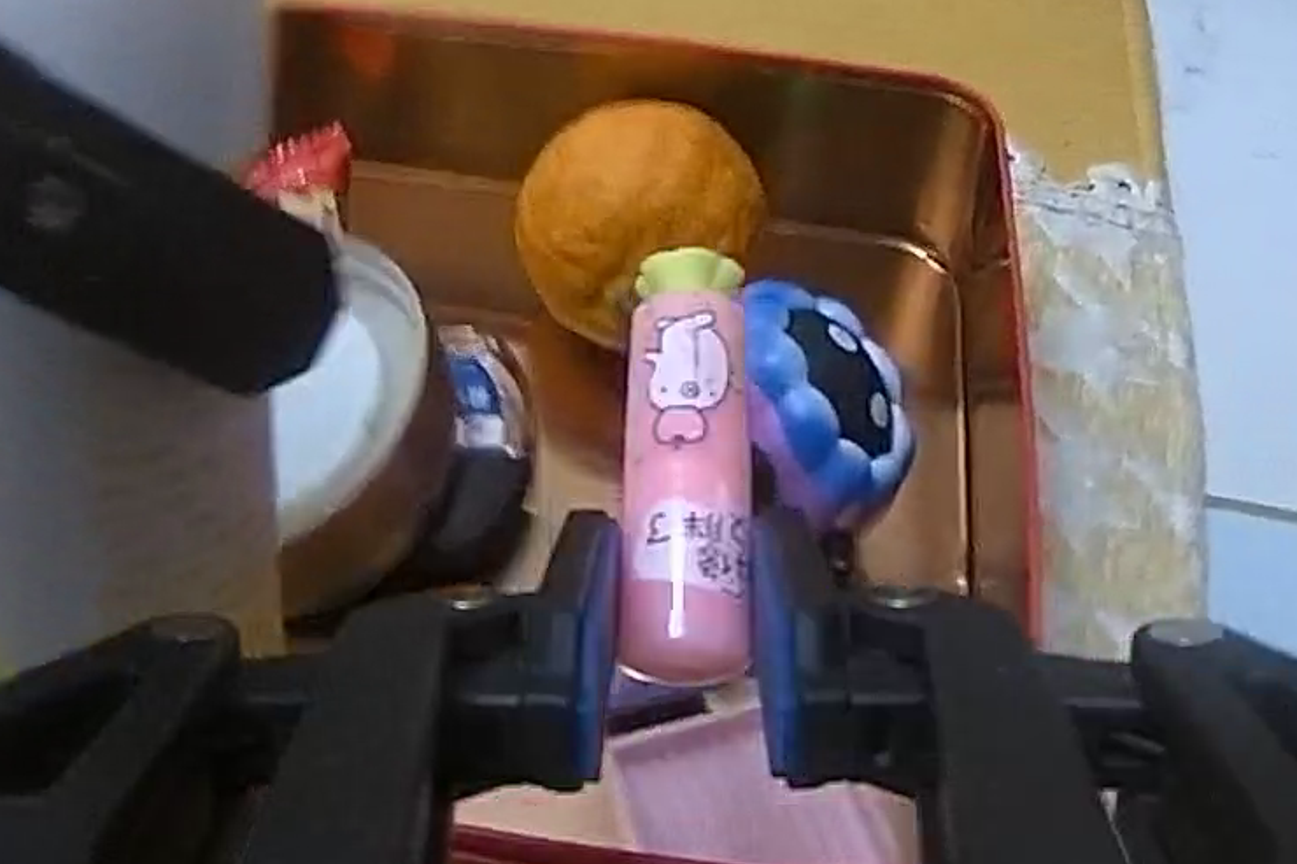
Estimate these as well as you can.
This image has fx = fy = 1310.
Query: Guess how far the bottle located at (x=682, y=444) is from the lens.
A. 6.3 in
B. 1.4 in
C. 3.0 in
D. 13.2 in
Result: A. 6.3 in
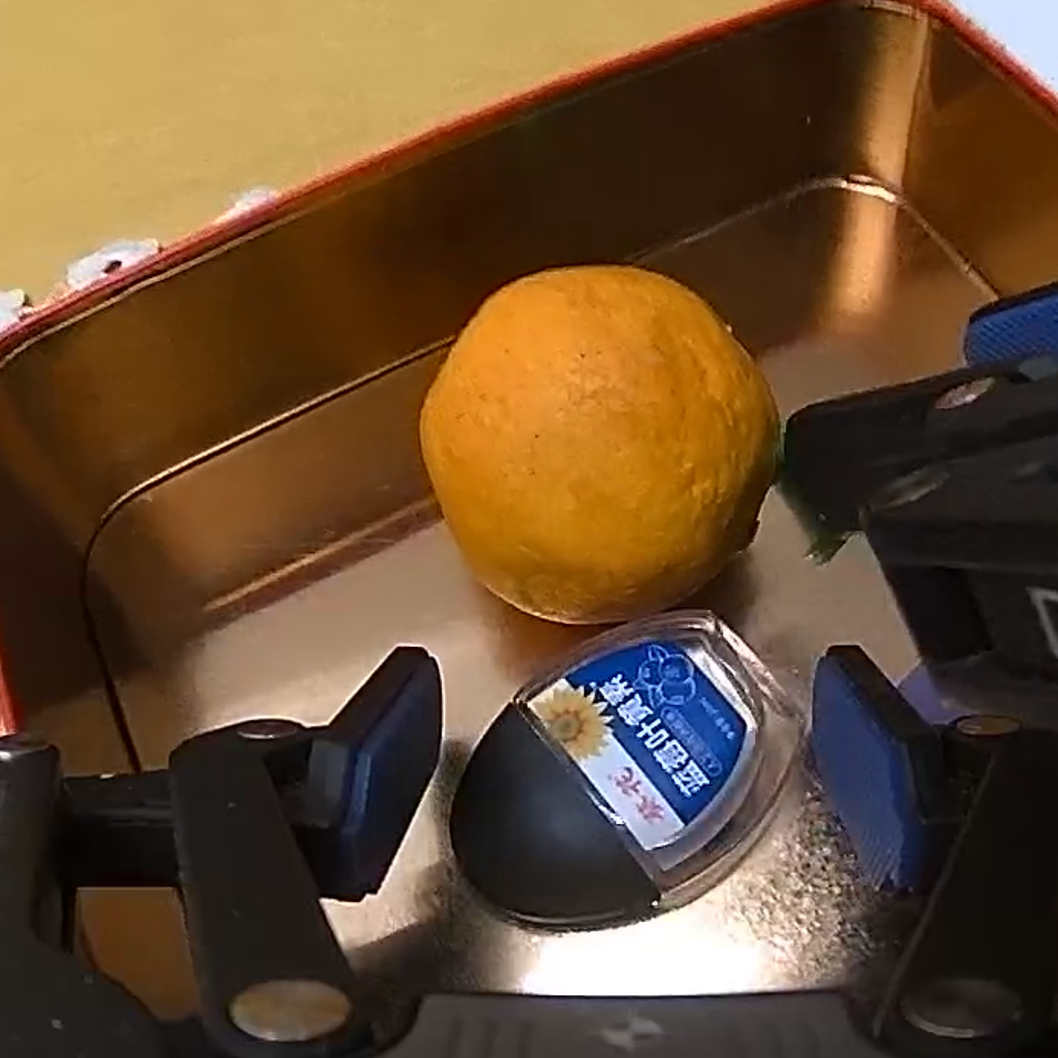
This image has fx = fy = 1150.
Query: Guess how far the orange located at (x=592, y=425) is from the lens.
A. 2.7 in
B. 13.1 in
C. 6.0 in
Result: C. 6.0 in
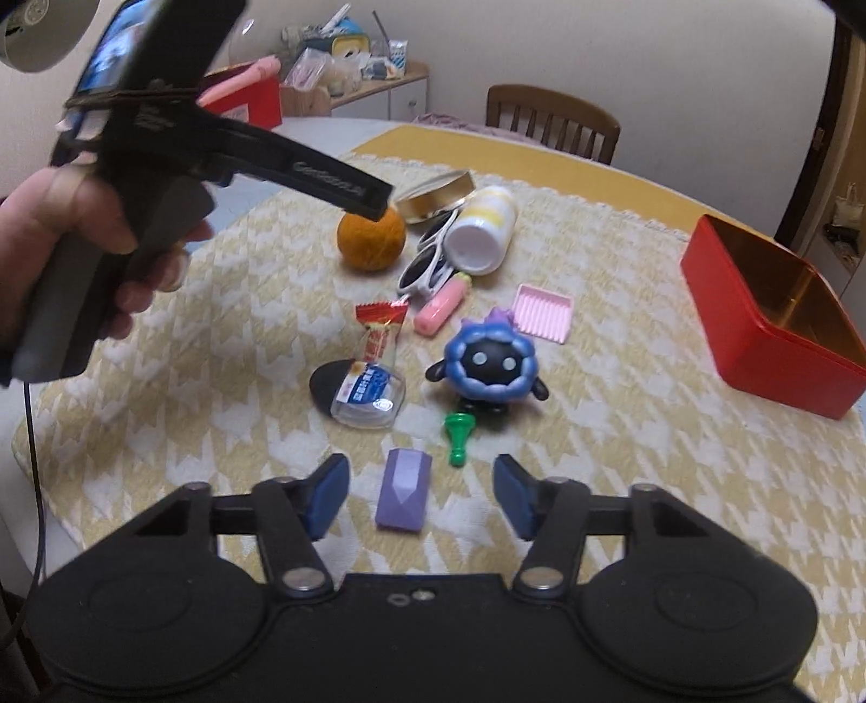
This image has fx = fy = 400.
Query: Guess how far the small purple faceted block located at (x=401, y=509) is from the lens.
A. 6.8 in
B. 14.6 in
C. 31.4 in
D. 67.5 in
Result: A. 6.8 in
